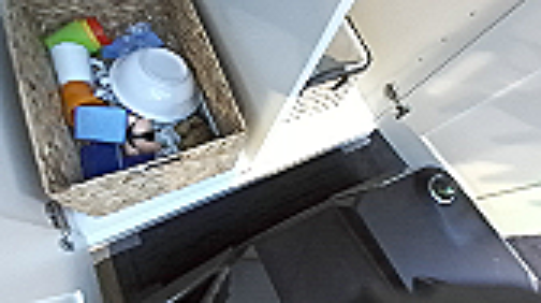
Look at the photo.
- depth reading for the point at (x=59, y=240): 453 mm.
- the point at (x=37, y=17) camera depth: 626 mm.
- camera depth of the white bowl near (x=156, y=82): 587 mm.
